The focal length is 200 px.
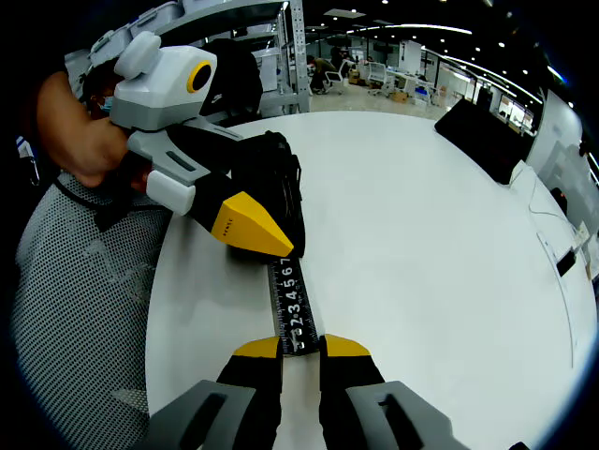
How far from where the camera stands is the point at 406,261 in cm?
16.0

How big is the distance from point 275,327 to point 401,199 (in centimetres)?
19.1

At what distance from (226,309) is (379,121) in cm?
45.8

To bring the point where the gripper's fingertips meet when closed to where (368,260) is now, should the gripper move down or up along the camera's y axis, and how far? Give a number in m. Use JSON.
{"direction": "up", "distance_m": 0.042}

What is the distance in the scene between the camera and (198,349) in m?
0.124

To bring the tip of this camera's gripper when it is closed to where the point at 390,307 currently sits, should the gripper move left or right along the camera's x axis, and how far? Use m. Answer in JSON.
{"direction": "right", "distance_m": 0.066}

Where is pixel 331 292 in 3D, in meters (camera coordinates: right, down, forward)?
(0.024, 0.043, 0.150)

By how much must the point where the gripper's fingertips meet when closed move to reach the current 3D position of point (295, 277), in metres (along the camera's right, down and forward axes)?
(-0.008, -0.035, 0.006)

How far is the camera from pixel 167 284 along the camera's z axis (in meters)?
0.160

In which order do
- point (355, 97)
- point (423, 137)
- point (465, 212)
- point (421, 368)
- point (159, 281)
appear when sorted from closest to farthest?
point (421, 368) < point (159, 281) < point (465, 212) < point (423, 137) < point (355, 97)

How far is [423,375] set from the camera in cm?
10.0

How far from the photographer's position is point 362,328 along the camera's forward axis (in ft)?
0.427

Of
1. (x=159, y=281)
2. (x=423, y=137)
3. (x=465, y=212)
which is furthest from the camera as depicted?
(x=423, y=137)

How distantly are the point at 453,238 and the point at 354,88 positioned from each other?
437.7 cm

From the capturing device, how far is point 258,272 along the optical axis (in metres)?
0.165

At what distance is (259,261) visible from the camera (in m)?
0.171

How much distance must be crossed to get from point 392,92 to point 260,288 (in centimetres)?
429.3

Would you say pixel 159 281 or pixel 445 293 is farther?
pixel 159 281

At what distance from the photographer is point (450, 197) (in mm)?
209

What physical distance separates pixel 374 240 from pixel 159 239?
0.818 ft

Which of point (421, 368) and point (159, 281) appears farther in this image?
point (159, 281)

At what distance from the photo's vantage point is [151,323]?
13.5 cm

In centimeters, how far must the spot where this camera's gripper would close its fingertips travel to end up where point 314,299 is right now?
2.7

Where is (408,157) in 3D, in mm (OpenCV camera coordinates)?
(171, -127, 265)

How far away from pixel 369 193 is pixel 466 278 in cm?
14.4

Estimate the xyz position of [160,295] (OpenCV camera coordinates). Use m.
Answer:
(-0.138, 0.057, 0.153)

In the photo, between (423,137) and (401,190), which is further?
(423,137)
